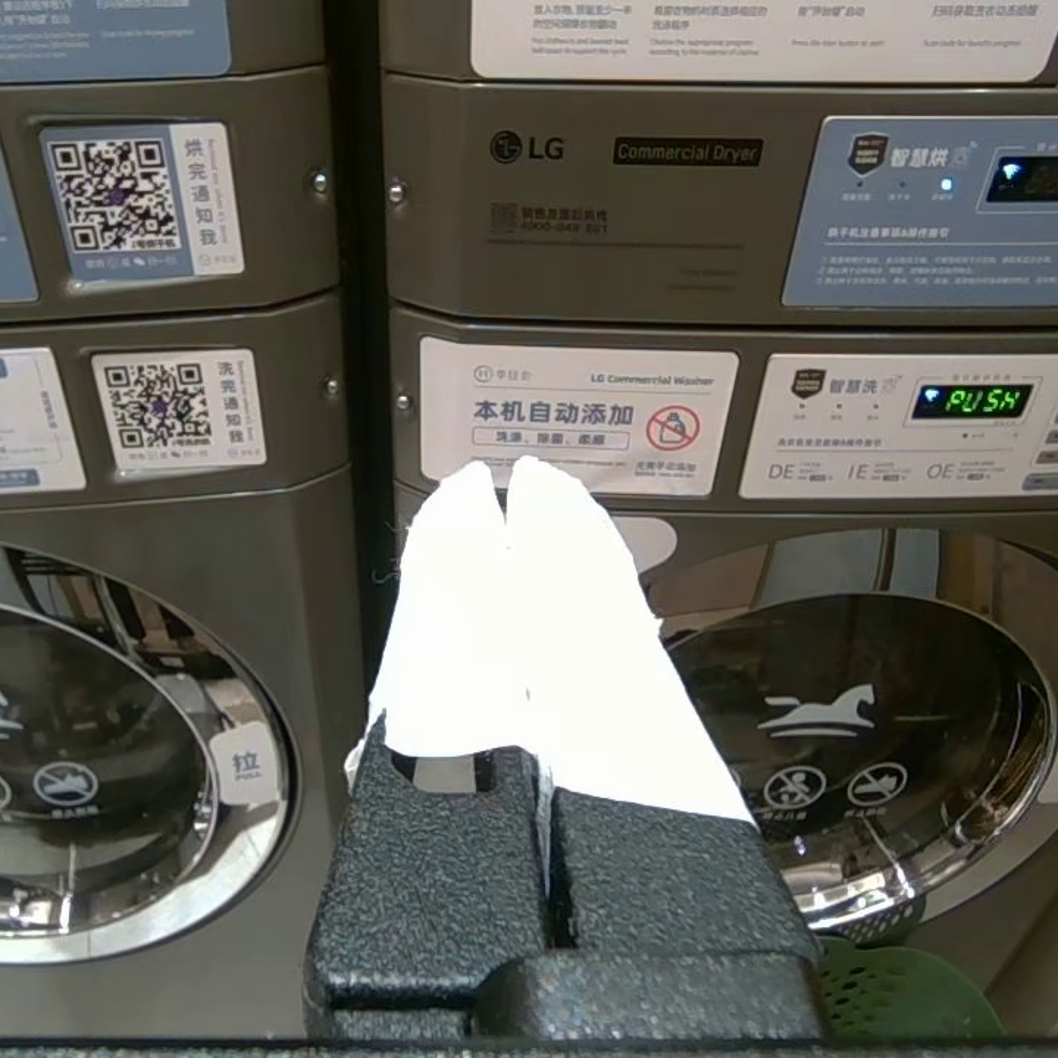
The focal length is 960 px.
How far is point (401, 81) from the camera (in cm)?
50.0
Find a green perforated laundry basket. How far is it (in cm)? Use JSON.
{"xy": [900, 997], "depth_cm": 98.8}
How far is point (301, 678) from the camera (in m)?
0.774
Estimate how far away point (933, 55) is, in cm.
45.9
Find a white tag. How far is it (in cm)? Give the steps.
Position in the image: (613, 413)
Opposite edges: (422, 410), (724, 425)
Size in pixels = √((724 − 422)² + (425 − 410)²) = 302 px
Real size ≈ 18.7 cm
Depth = focal length × real size / size in pixels = 960 × 18.7 / 302 = 59.4 cm
